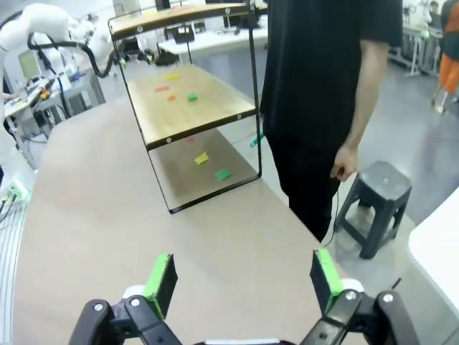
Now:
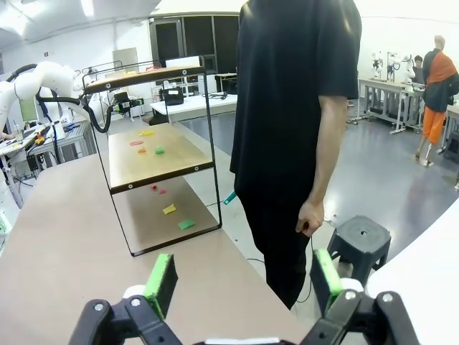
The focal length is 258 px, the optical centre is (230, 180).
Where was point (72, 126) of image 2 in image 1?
[77, 76]
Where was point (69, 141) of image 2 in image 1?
[75, 91]
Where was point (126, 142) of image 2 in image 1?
[150, 88]
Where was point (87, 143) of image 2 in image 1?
[95, 91]
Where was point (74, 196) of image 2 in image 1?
[94, 151]
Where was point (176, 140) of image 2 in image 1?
[207, 84]
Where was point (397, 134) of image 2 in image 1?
[412, 78]
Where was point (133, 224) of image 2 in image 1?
[164, 177]
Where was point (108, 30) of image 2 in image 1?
out of view
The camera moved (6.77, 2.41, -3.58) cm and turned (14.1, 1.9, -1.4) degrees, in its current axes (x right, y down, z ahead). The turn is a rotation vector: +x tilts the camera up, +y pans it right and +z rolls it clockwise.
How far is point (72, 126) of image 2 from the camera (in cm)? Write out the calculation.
Match in image 1: (77, 76)
Lens distortion: too large to triangulate
Estimated depth ≈ 229.3 cm
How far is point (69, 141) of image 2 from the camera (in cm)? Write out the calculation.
Match in image 1: (75, 91)
Lens distortion: too large to triangulate
Estimated depth ≈ 201.7 cm
